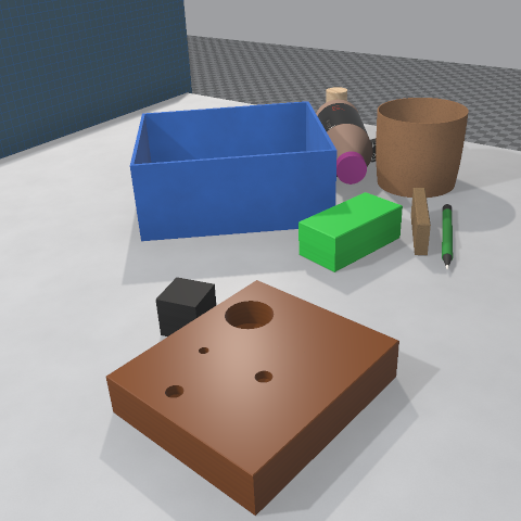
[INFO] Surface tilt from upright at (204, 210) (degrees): 0 deg
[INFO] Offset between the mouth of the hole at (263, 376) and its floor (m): 0.006 m
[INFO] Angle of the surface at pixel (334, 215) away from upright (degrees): 90 deg
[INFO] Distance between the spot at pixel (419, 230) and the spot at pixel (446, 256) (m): 0.030 m
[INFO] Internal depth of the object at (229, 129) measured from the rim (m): 0.070 m
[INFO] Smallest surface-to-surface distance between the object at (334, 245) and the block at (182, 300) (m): 0.109 m
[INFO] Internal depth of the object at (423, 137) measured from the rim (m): 0.071 m
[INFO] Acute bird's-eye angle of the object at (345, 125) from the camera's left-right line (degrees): 90 deg
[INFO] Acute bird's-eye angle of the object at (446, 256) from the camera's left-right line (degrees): 76 deg
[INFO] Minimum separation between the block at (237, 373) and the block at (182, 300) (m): 0.007 m
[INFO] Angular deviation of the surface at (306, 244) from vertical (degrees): 0 deg
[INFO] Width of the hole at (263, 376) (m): 0.011 m
